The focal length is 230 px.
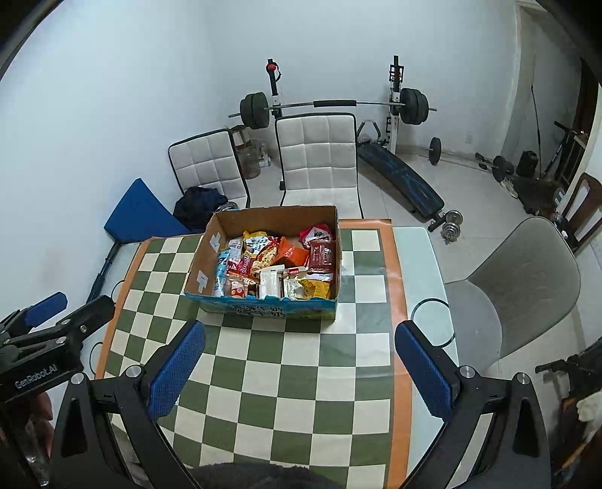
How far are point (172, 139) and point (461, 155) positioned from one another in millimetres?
2823

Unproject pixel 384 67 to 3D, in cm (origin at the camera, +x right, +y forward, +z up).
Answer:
(74.7, 142.5, 165.3)

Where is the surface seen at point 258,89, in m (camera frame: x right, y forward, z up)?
(-0.367, 1.680, 1.498)

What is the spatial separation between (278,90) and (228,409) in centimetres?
202.7

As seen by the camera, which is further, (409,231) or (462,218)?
(462,218)

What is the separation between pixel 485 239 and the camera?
139.3cm

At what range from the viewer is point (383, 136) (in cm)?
194.8

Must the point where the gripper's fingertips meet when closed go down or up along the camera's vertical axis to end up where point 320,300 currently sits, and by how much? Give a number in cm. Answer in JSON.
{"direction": "down", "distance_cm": 4.5}

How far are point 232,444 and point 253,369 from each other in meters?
0.187

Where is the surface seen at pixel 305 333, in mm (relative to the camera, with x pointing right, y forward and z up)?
(15, 494, -173)

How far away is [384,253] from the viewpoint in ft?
1.936

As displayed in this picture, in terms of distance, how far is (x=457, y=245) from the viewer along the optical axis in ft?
4.617

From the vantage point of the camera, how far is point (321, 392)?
414 mm

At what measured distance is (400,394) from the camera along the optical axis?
0.385 metres

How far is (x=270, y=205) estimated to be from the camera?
1861mm

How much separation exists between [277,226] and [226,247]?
0.556 ft

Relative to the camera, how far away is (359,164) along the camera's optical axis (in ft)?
6.751

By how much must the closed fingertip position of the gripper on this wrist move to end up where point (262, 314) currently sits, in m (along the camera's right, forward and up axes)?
(-0.083, 0.372, -0.093)

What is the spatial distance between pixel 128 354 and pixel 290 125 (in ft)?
3.747

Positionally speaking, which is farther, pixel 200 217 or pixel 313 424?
pixel 200 217

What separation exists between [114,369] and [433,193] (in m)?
2.113

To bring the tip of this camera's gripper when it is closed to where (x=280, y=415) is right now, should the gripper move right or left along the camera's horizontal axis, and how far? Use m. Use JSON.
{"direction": "left", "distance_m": 0.039}

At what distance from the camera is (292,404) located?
0.406 m

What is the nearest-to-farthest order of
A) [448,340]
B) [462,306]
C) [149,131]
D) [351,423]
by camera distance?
[351,423] < [448,340] < [462,306] < [149,131]

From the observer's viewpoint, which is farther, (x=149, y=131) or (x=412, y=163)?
(x=412, y=163)

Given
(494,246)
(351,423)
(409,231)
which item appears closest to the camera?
(351,423)

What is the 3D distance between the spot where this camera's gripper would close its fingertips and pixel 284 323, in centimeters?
40.5
